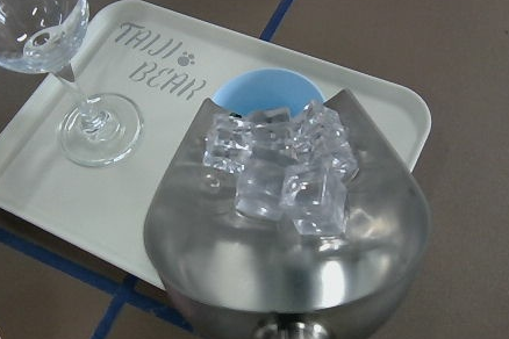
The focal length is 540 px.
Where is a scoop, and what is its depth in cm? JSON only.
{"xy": [282, 297], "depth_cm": 15.2}
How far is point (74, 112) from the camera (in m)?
0.450
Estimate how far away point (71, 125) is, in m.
0.447
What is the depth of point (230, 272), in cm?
16.0
